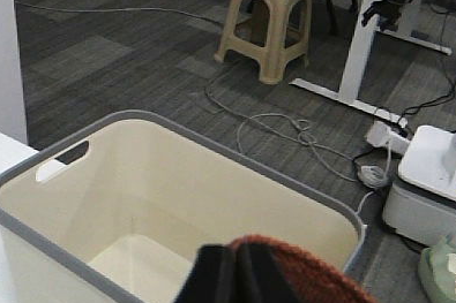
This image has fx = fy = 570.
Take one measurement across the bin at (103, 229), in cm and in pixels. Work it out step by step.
Physical size ~ 32.2 cm
Opposite edges: (17, 289), (273, 171)
Apparent size = sqrt((273 - 17)**2 + (289 - 171)**2) = 282 px
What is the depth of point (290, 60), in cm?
303.0
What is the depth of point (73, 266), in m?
0.539
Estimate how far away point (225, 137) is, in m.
2.385
